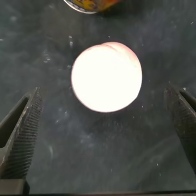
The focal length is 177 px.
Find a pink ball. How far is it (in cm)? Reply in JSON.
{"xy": [107, 77], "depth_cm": 16.1}
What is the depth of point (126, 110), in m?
0.215
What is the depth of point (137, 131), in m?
0.226
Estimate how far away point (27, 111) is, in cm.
9.8
